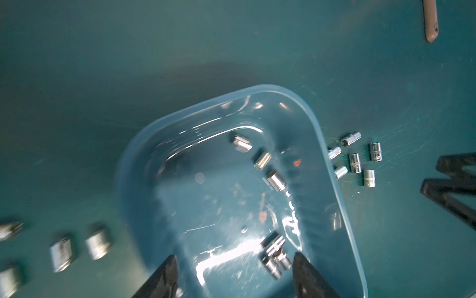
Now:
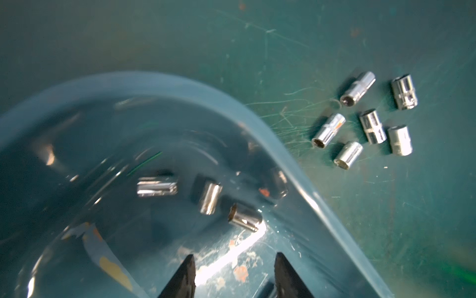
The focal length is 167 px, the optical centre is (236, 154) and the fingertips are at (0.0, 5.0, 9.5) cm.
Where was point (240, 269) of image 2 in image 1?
[262, 213]
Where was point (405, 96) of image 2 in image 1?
[375, 153]
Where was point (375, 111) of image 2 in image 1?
[357, 154]
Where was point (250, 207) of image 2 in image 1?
[281, 176]
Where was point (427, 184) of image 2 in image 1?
[382, 216]
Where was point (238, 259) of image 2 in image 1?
[264, 207]
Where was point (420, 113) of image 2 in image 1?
[383, 169]
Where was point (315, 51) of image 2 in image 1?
[332, 111]
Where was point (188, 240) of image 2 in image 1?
[242, 181]
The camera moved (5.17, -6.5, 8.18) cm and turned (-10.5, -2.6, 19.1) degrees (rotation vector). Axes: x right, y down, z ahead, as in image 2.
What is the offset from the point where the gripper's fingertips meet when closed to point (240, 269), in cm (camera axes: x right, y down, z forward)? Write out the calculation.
In image 1: (262, 213)
Lens distortion: small
Corrected for the turn = (262, 213) rotated by (10.5, 2.6, -19.1) degrees = (281, 169)
Shift in y = 169 - 269 = -100 px
Pixels from centre = 169 - 154 = 15 px
Depth = (focal length × move down - pixels from centre × move ahead) / shift = (167 × (-6.5) - 15 × 8.18) / (-100) = (-1085.5 - 122.7) / (-100) = -1208.2 / (-100) = 12.1 cm
Right of the camera ≈ 0.3 cm
Down from the camera ≈ 7.8 cm
From the fingertips = (right, down, depth) - fingertips = (0.3, 7.8, 12.1) - (0.0, 5.0, 9.5) = (0.3, 2.8, 2.6) cm
Between the fingers? no
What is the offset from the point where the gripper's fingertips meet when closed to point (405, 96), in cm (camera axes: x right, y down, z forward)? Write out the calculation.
In image 1: (375, 153)
Lens distortion: small, but non-square pixels can throw off triangulation
Depth by eye ≈ 14.0 cm
Right of the camera ≈ 14.3 cm
Down from the camera ≈ -4.6 cm
From the fingertips = (right, down, depth) - fingertips = (14.3, -4.6, 14.0) - (0.0, 5.0, 9.5) = (14.3, -9.6, 4.5) cm
Between the fingers? no
